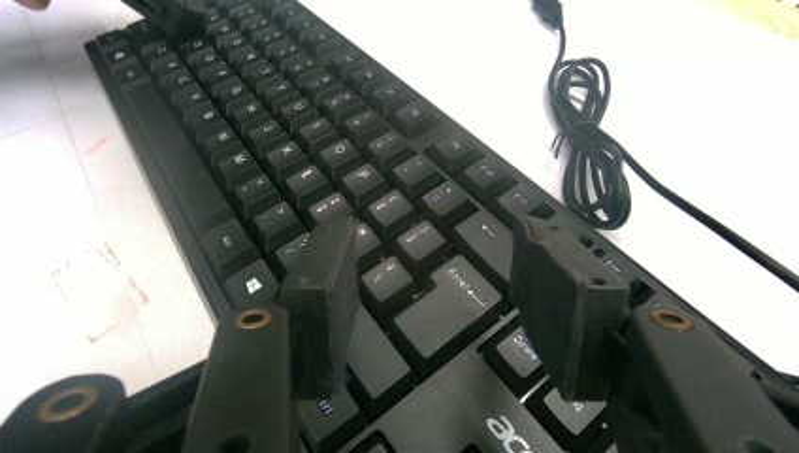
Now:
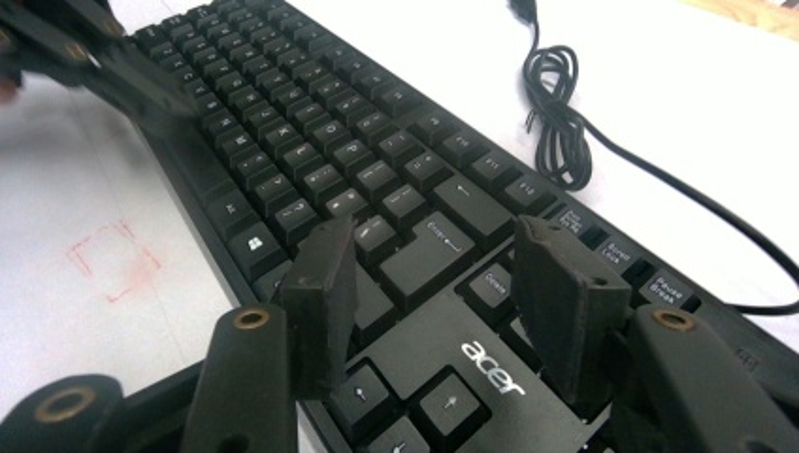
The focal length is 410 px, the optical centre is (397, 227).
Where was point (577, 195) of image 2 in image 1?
[607, 233]
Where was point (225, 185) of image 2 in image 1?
[221, 213]
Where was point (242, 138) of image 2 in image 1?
[241, 157]
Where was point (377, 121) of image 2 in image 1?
[392, 143]
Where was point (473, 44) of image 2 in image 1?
[494, 51]
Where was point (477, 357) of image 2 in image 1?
[505, 436]
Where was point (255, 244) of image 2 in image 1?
[253, 286]
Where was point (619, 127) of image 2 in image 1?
[653, 153]
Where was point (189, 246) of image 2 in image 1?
[180, 277]
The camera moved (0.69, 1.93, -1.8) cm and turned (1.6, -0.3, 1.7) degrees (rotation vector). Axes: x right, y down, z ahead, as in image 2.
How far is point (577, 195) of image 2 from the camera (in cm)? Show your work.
Match in image 1: (607, 233)
Lens distortion: small
Corrected for the turn = (607, 233) rotated by (-1.6, 0.3, -1.7) degrees = (610, 238)
Disparity in y = 238 − 195 = 43 px
Pixels from centre = 238 − 227 = 11 px
Depth = (focal length × move down − pixels from centre × move ahead) / disparity = (410 × 1.93 − 11 × (-1.8)) / 43 = (791.3 − (-19.8)) / 43 = 811.1 / 43 = 18.9 cm
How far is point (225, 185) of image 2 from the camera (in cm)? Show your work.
Match in image 1: (221, 213)
Lens distortion: small
Corrected for the turn = (221, 213) rotated by (-1.6, 0.3, -1.7) degrees = (223, 230)
Disparity in y = 230 − 185 = 45 px
Pixels from centre = 230 − 227 = 3 px
Depth = (focal length × move down − pixels from centre × move ahead) / disparity = (410 × 1.93 − 3 × (-1.8)) / 45 = (791.3 − (-5.4)) / 45 = 796.7 / 45 = 17.7 cm
